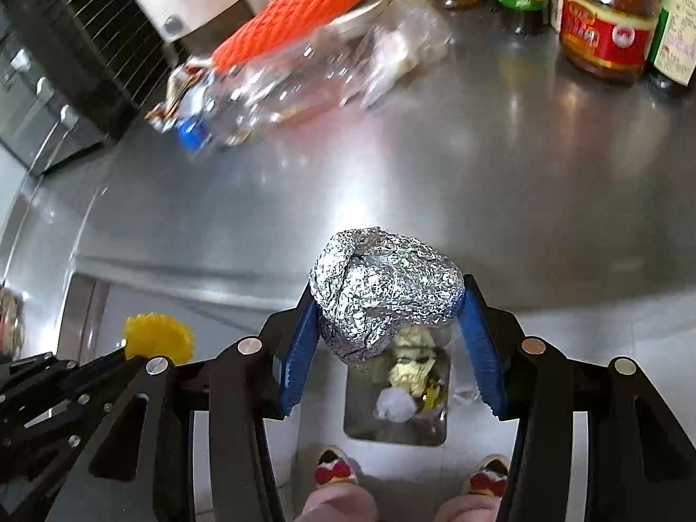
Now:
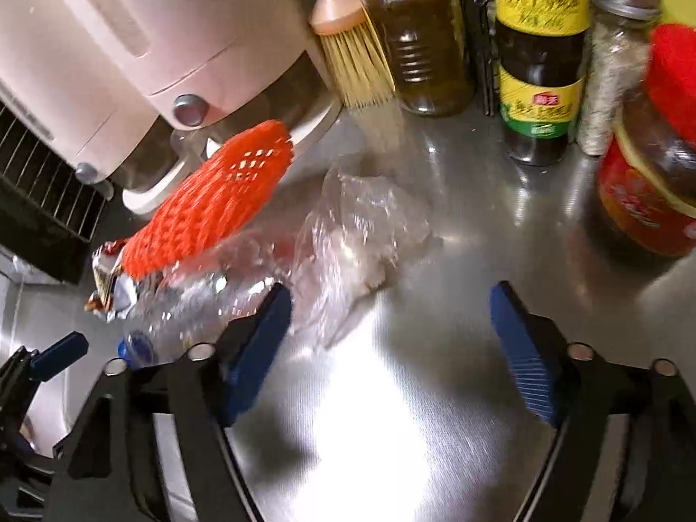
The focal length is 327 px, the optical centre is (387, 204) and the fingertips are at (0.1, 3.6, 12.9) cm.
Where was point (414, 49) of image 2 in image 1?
out of view
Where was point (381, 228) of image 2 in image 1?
[423, 27]
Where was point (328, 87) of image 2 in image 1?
out of view
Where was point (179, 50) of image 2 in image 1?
out of view
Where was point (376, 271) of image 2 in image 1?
[414, 54]
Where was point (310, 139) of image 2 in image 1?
[363, 17]
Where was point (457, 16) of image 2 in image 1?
out of view
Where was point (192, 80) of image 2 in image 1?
out of view
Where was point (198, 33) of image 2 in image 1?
out of view
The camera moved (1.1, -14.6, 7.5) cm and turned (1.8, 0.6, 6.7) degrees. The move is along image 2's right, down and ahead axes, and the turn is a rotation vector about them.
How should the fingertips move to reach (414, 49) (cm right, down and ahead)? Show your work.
In image 1: out of view, so can't triangulate
Depth by eye ≈ 19.2 cm
Right of the camera ≈ 1.7 cm
Down from the camera ≈ -10.0 cm
Offset = (right, down, depth) - fingertips = (1.7, -10.0, 19.2) - (0.1, 3.6, 12.9) = (1.6, -13.6, 6.3) cm
Would closing now pinch that exact spot? no
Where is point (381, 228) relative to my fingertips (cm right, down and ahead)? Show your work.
In image 1: (423, 27)
Lens distortion: too large to triangulate
Depth by eye ≈ 15.4 cm
Right of the camera = (x - centre x) · depth / focal length = (381 - 387) · 15.4 / 327 = -0.3 cm
Down from the camera = (y - centre y) · depth / focal length = (228 - 204) · 15.4 / 327 = 1.1 cm
Offset = (right, down, depth) - fingertips = (-0.3, 1.1, 15.4) - (0.1, 3.6, 12.9) = (-0.4, -2.5, 2.5) cm
Would closing now pinch that exact spot? no
